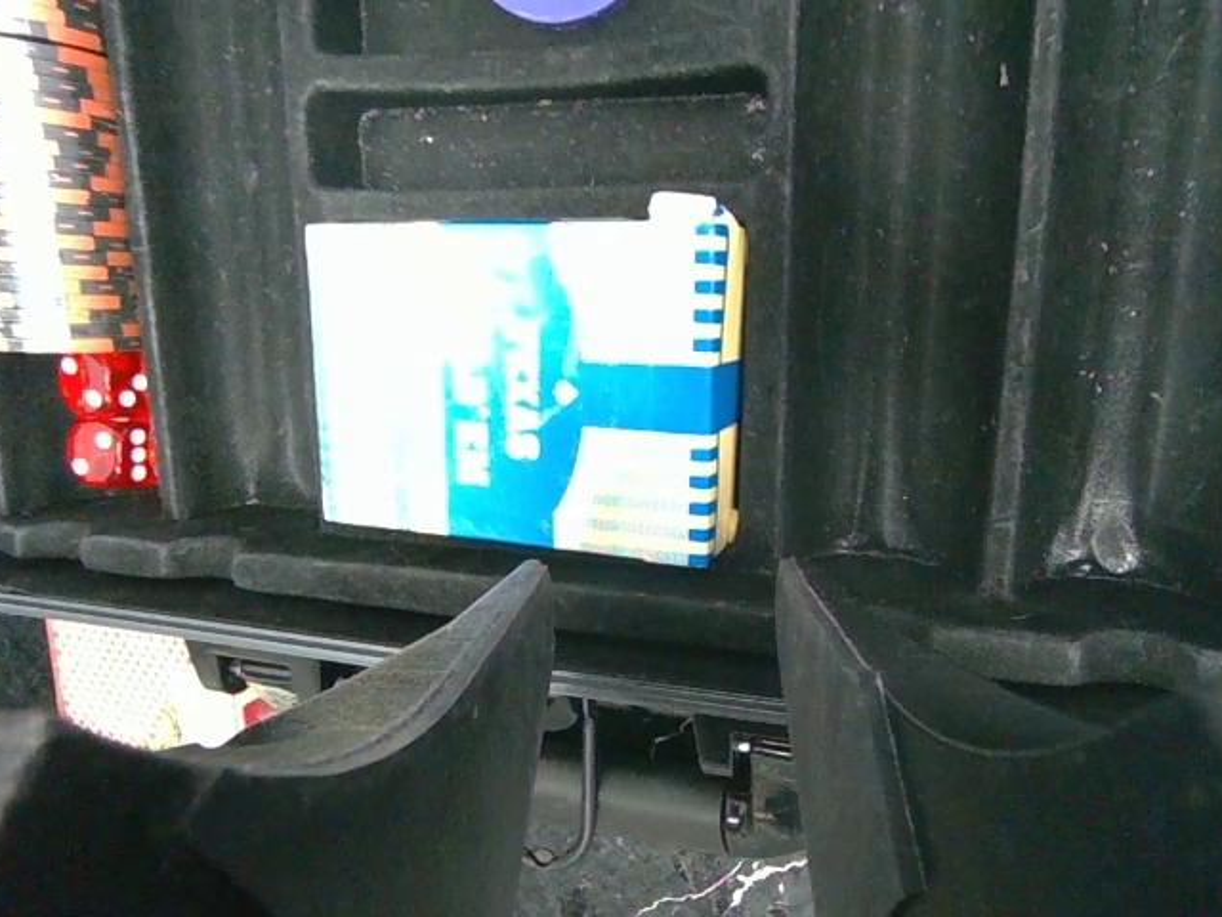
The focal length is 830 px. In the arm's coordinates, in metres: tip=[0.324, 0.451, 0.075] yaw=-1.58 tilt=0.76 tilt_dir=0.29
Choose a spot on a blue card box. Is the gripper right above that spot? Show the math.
Blue card box: at (522, 392)
Going straight down, the gripper lands at: (688, 549)
Error right in the picture ~ -0.034 m
Error up in the picture ~ 0.031 m
Picture right, in the arm's axes = (cos(yaw), sin(yaw)) = (cos(-1.58), sin(-1.58)) = (-0.009, -1.000)
Picture up, in the arm's axes = (-sin(yaw), cos(yaw)) = (1.000, -0.009)
Move = error right * picture right + error up * picture up = -0.034 * (-0.009, -1.000) + 0.031 * (1.000, -0.009) = (0.031, 0.034) m
Target = tip + move = (0.324, 0.451) + (0.031, 0.034) = (0.355, 0.485) m
Length of the move = sqrt(0.031**2 + 0.034**2) = 0.046 m
Lined up (within 0.02 m)? 0.046 >= 0.02, so no
